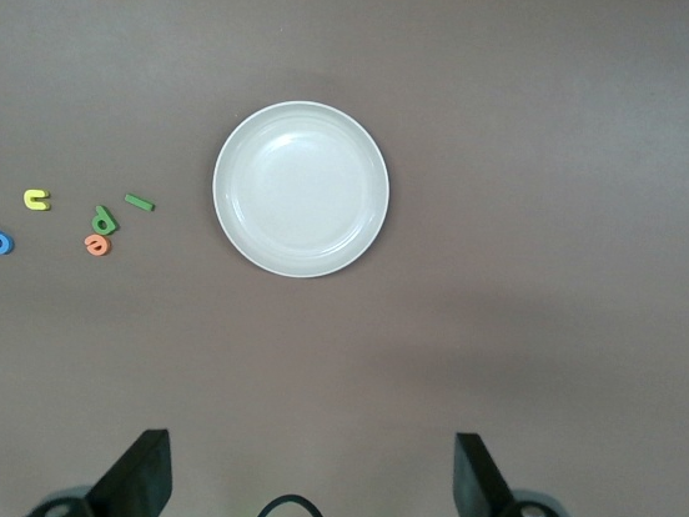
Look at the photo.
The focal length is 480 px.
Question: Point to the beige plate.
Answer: (301, 189)

